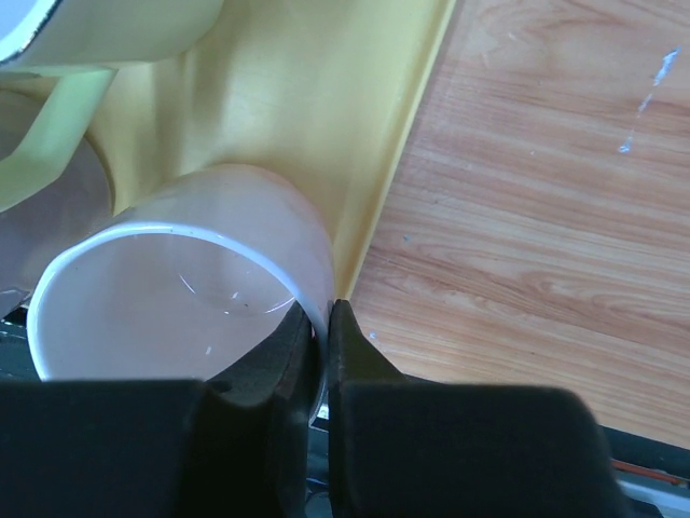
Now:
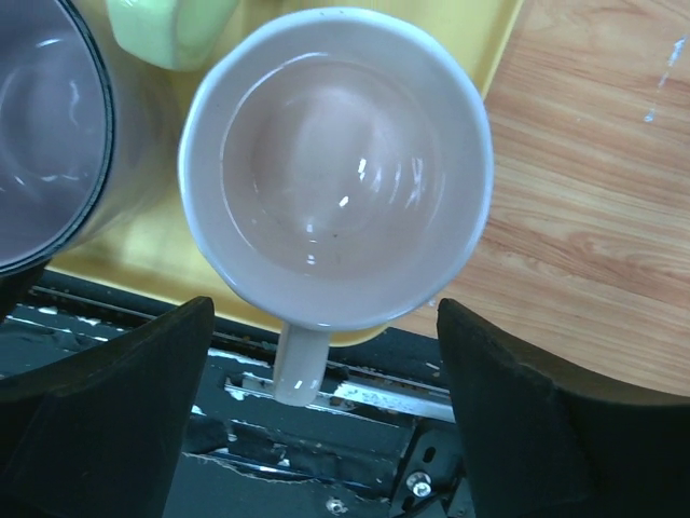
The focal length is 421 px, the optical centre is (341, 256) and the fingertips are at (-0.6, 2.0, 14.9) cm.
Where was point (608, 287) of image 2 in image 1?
[570, 327]
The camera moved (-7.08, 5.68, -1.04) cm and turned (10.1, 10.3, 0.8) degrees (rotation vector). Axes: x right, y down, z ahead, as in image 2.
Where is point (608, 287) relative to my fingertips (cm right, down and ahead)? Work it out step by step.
In image 1: (570, 327)
Lens distortion: small
With the camera's turn undone = (570, 327) rotated by (-10.1, -10.3, -0.8) degrees = (489, 395)
Disparity in x = 489 - 608 = -119 px
Pixels from centre = 489 - 341 = 148 px
Depth = (focal length * move right - pixels from centre * move ahead) / disparity = (421 * (-7.08) - 148 * (-1.04)) / (-119) = (-2980.68 - (-153.92)) / (-119) = -2826.76 / (-119) = 23.8 cm
Right of the camera ~ 15.3 cm
Down from the camera ~ 1.8 cm
Offset = (right, down, depth) - fingertips = (15.3, 1.8, 23.8) - (-0.6, 2.0, 14.9) = (15.9, -0.2, 8.9) cm
Between the fingers? no
